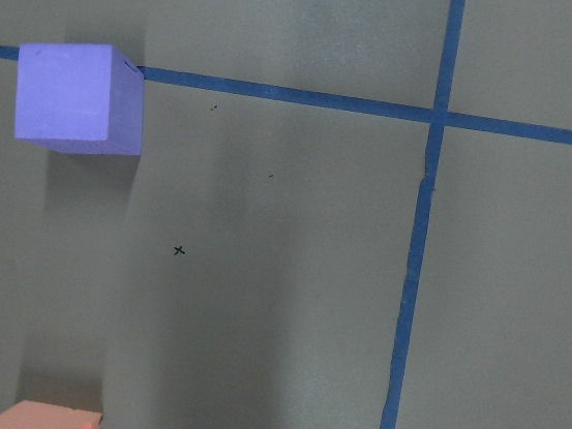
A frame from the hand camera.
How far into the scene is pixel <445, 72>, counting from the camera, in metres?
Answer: Its depth is about 0.337 m.
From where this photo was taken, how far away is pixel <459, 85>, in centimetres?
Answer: I'd estimate 33.7 cm.
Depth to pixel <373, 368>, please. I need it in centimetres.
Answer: It's about 33.4 cm away.
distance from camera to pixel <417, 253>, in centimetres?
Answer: About 33.5 cm from the camera.
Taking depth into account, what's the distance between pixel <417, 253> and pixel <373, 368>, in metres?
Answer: About 0.085 m.
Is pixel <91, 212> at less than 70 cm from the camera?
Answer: Yes.
